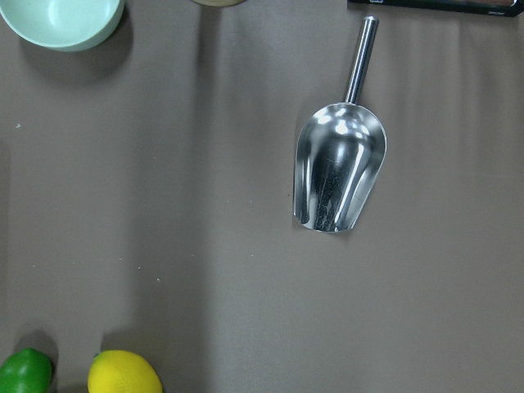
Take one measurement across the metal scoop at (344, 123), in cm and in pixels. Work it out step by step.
Real span ≈ 8.1 cm
Opposite edges: (315, 114), (385, 137)
Apparent span = √((385 − 315)² + (137 − 114)²) = 74 px
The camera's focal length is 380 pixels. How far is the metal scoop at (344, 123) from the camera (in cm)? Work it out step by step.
Depth = focal length × real span / apparent span = 380 × 8.1 / 74 = 41.6 cm
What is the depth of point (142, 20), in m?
0.456
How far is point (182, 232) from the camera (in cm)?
45.1
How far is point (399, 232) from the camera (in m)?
0.457
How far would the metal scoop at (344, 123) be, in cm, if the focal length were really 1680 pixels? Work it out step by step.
Depth = focal length × real span / apparent span = 1680 × 8.1 / 74 = 183.9 cm
